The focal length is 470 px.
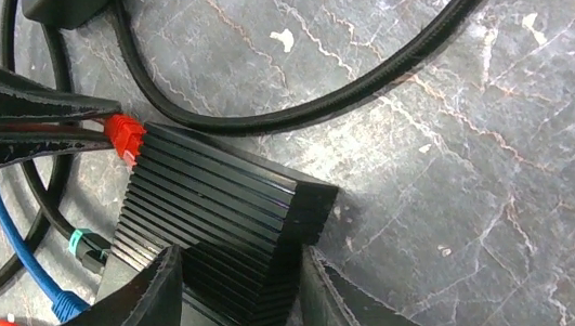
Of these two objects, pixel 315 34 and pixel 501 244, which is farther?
pixel 315 34

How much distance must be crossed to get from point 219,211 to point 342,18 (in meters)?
0.076

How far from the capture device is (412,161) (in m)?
0.145

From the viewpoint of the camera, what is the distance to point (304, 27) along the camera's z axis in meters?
0.169

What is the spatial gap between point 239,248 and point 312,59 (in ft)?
0.231

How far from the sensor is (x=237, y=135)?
17.7 centimetres

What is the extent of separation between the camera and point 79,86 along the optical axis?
0.740 ft

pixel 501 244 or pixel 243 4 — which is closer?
pixel 501 244

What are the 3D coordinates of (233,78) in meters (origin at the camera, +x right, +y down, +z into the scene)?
(-0.021, -0.032, 0.181)

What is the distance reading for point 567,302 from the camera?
0.122 m

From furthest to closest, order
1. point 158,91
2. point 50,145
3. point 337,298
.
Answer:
point 158,91 > point 50,145 > point 337,298

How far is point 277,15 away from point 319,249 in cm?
8.5

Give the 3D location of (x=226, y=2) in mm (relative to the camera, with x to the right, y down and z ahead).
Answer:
(-24, -62, 187)

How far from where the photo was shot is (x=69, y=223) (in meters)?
0.218

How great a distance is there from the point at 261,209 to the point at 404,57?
63mm

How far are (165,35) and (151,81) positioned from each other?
2.1 cm

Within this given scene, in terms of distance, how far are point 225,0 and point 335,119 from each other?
7.0 cm

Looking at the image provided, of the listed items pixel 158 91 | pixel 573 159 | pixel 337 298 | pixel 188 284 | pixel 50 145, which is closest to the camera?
pixel 337 298

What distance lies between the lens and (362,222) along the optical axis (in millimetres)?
150

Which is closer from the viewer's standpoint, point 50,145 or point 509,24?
point 509,24

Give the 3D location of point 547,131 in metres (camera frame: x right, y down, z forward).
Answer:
(0.068, -0.008, 0.130)

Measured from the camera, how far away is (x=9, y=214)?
22.8cm

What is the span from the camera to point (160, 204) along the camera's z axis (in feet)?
0.508
